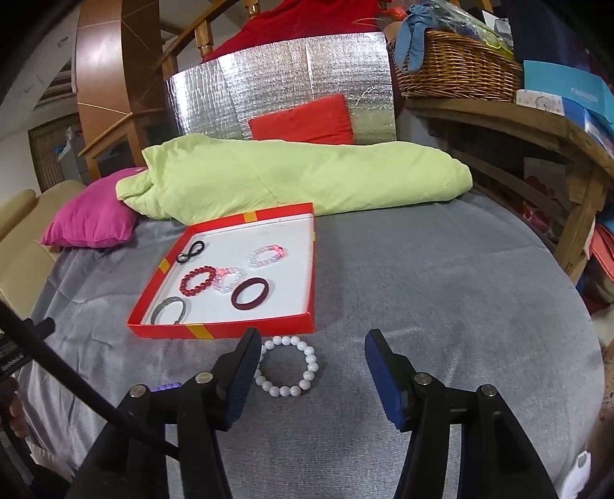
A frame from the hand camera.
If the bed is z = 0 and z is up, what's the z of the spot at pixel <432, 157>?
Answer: ~9.6 centimetres
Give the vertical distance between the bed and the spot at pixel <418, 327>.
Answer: ~0.0 centimetres
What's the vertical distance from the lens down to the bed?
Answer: ~19.9 centimetres
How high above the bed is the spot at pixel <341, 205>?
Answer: ~1.9 centimetres
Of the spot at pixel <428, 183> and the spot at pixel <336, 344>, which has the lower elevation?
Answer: The spot at pixel <336, 344>
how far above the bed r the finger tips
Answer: ~9.0 centimetres
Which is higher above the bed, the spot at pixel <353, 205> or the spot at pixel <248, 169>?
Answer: The spot at pixel <248, 169>
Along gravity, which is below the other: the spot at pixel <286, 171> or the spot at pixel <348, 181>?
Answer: The spot at pixel <348, 181>
